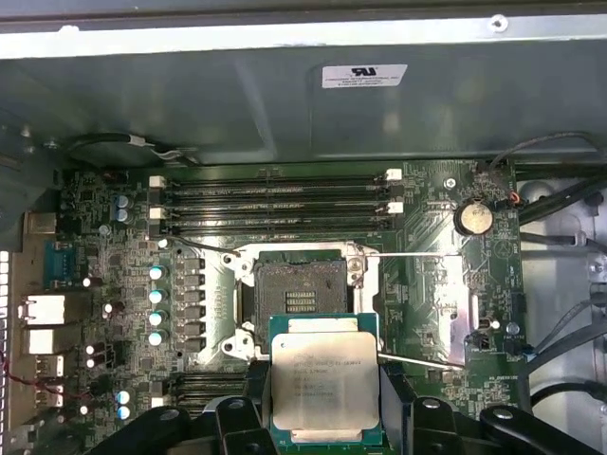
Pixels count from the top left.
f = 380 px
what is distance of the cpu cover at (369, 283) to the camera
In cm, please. Seen from the camera, the cpu cover at (369, 283) lies at a depth of 23.8 cm.
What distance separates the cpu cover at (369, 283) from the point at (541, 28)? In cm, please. A string stretched from the cpu cover at (369, 283) to the point at (541, 28) would measure 16.5 cm.
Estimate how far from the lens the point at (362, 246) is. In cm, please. The z-distance from the camera to the point at (362, 246) is 24.2 cm.
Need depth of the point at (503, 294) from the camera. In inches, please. The distance from the camera to the point at (503, 294) is 9.5 in.
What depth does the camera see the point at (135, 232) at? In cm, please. From the lens, the point at (135, 232) is about 24.8 cm away.
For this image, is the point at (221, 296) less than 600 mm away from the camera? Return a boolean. True
